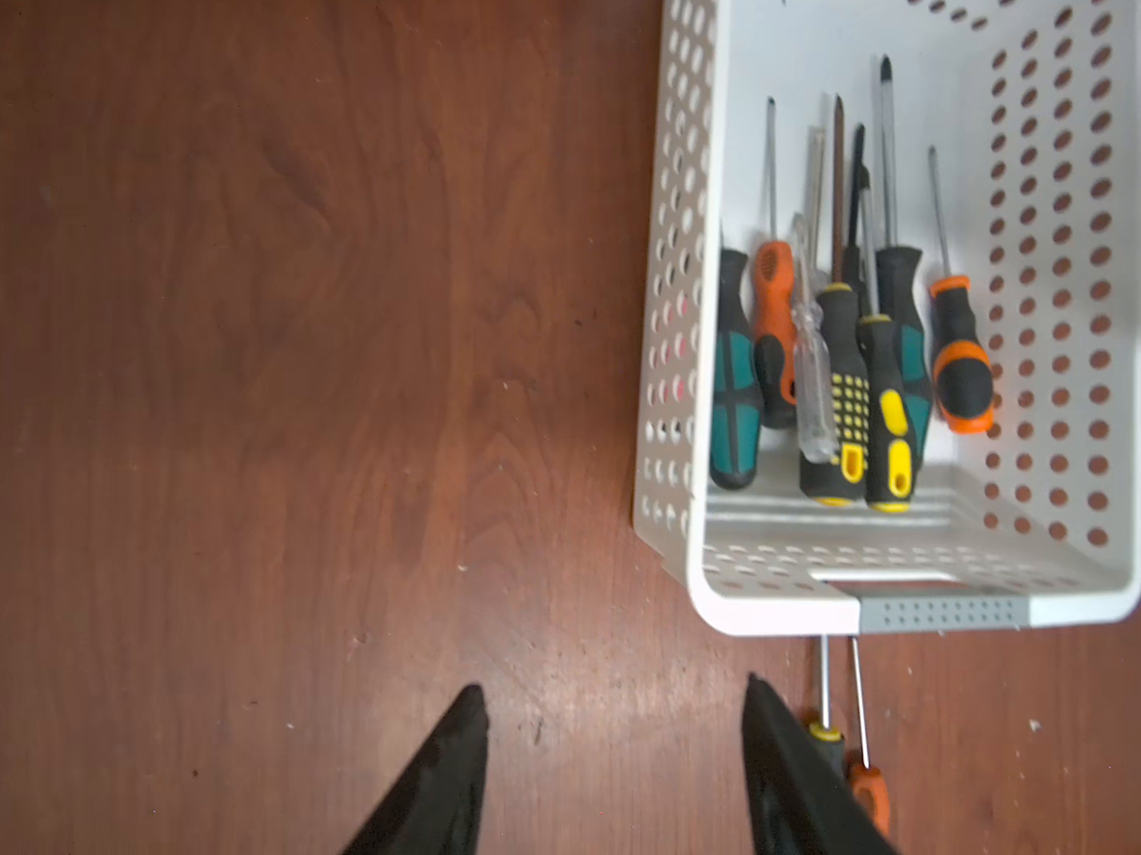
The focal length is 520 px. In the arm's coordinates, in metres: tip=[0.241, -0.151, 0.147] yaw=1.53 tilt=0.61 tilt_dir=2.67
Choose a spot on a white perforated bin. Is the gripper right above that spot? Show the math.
White perforated bin: pixel (1004, 16)
Spot straight below the gripper: (524, 557)
Gap right in the picture ≈ 0.247 m
Gap up in the picture ≈ 0.261 m
Picture right, in the arm's axes = (cos(yaw), sin(yaw)) = (cos(1.53), sin(1.53)) = (0.041, 0.999)
Picture up, in the arm's axes = (-sin(yaw), cos(yaw)) = (-0.999, 0.041)
Move = gap right × picture right + gap up × picture up = 0.247 × (0.041, 0.999) + 0.261 × (-0.999, 0.041) = (-0.251, 0.257) m
Target = tip + move = (0.241, -0.151) + (-0.251, 0.257) = (-0.010, 0.106) m
Distance to move = √((-0.251)² + 0.257²) = 0.359 m
Lined up (within 0.02 m)? 0.359 ≥ 0.02, so no
